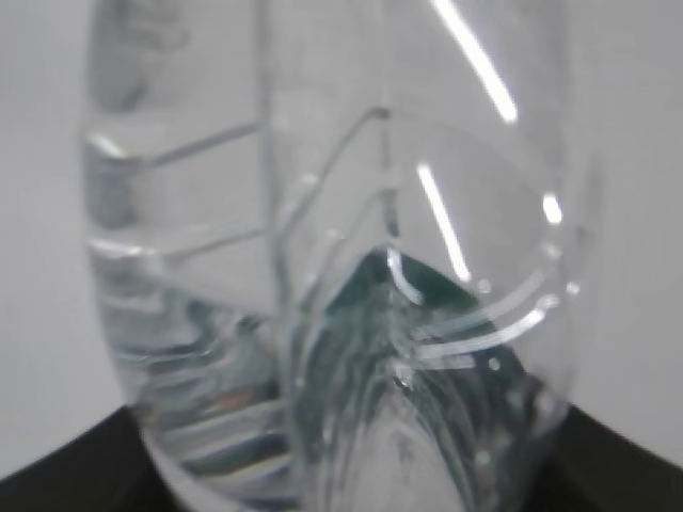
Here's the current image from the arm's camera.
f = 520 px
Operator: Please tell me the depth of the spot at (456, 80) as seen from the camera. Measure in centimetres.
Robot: 36.1 centimetres
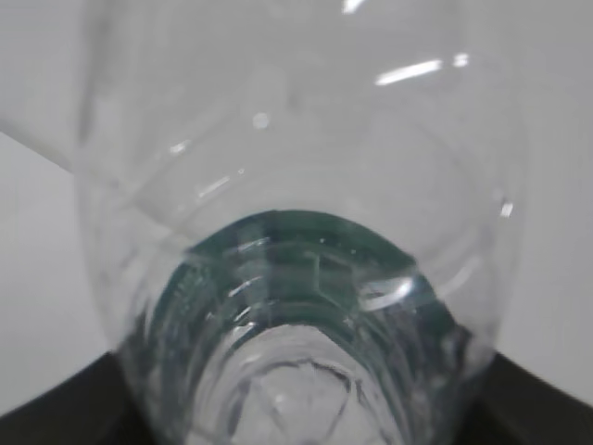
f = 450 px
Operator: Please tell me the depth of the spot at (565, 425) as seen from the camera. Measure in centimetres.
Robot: 6.2 centimetres
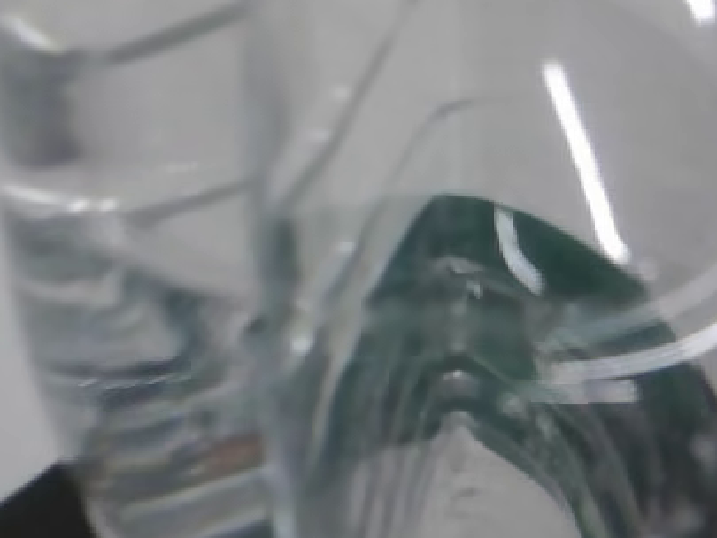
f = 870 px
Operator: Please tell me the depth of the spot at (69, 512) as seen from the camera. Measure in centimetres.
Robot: 8.0 centimetres
